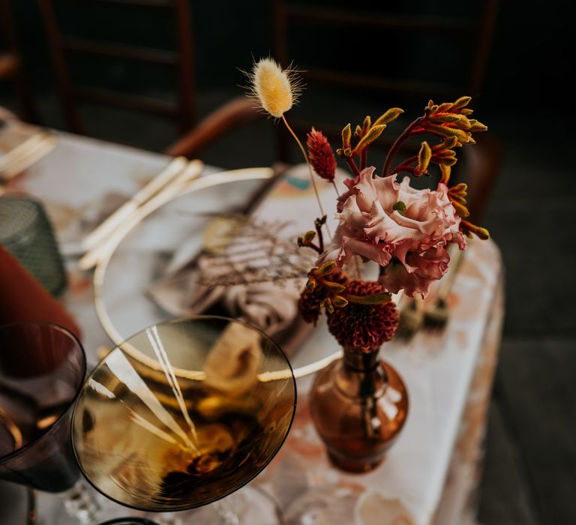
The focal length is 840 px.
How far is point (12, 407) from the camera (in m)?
0.739
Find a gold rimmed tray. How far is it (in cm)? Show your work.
Pixel: (161, 244)
Opposite edges: (96, 269), (332, 199)
Size in pixels = sqrt((332 - 96)^2 + (269 - 199)^2) = 246 px
Actual size ≈ 28.2 cm
Distance = focal length * actual size / size in pixels = 840 * 28.2 / 246 = 96.3 cm
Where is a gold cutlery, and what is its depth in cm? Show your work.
Pixel: (139, 213)
Opposite edges: (78, 265), (201, 162)
Size in pixels = sqrt((201 - 78)^2 + (265 - 162)^2) = 160 px
Actual size ≈ 20.0 cm
Distance = focal length * actual size / size in pixels = 840 * 20.0 / 160 = 105.0 cm
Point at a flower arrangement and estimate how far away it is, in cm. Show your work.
Pixel: (377, 211)
Opposite edges: (368, 117), (386, 340)
Size in pixels = sqrt((386 - 368)^2 + (340 - 117)^2) = 224 px
Actual size ≈ 15.6 cm
Distance = focal length * actual size / size in pixels = 840 * 15.6 / 224 = 58.5 cm
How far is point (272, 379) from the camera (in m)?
0.680
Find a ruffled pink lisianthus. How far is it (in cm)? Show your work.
Pixel: (396, 230)
Opposite edges: (339, 205), (462, 248)
Size in pixels = sqrt((462 - 339)^2 + (248 - 205)^2) = 130 px
Actual size ≈ 9.0 cm
Distance = focal length * actual size / size in pixels = 840 * 9.0 / 130 = 58.2 cm
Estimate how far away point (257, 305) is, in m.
0.849
